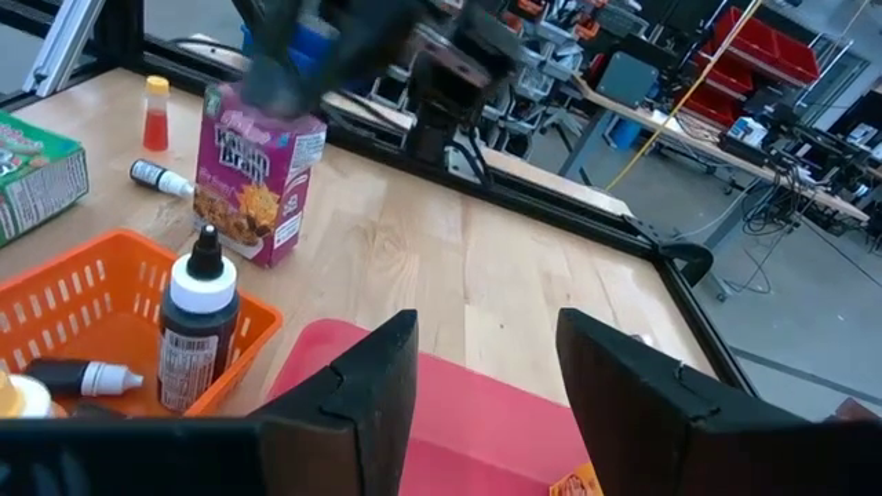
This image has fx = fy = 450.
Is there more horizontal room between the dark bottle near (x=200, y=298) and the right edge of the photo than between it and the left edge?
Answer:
Yes.
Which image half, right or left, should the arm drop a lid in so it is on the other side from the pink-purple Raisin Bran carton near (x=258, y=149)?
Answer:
Right.
